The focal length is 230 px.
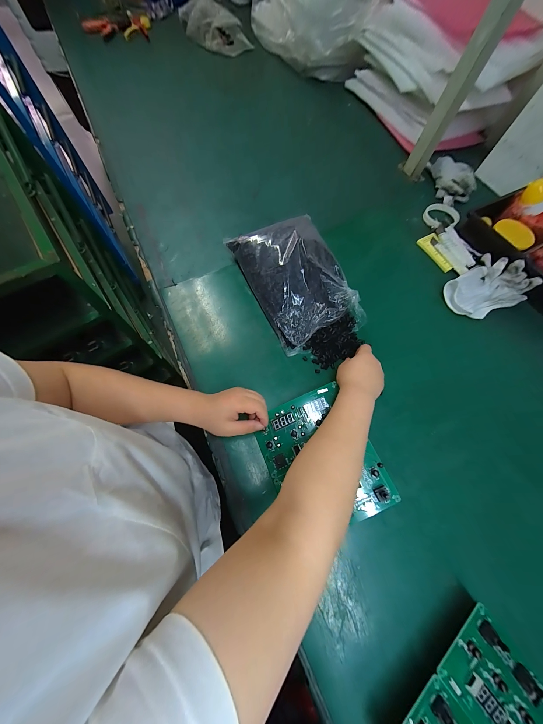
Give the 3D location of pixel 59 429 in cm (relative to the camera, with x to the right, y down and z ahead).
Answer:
(-19.1, 6.1, 20.7)

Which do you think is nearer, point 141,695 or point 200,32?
point 141,695

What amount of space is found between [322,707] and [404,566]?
0.19 m

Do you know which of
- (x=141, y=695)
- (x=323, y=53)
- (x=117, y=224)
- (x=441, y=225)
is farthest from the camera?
(x=117, y=224)

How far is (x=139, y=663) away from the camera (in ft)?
0.44

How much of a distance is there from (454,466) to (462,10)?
1.54 m

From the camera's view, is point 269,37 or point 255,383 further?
point 269,37

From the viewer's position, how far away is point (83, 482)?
0.19 metres

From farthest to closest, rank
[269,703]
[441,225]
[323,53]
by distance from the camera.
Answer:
[323,53], [441,225], [269,703]

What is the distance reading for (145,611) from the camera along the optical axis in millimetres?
155

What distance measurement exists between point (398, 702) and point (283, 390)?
403mm

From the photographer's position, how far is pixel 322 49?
2.611 ft

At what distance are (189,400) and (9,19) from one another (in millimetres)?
2675

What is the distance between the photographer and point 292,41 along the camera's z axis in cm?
81.8

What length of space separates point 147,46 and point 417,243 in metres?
1.53

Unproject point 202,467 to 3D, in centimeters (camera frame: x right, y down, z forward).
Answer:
(-13.0, 19.8, 42.9)

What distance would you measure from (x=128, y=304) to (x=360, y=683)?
1.02m

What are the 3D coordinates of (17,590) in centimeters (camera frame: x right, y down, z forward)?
(-13.7, 12.4, 12.5)

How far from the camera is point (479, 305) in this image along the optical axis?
0.51 m

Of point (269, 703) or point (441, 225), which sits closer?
point (269, 703)

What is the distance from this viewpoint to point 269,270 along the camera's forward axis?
465 mm

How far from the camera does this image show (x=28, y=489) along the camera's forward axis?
0.16 metres

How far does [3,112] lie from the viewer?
56.8 centimetres
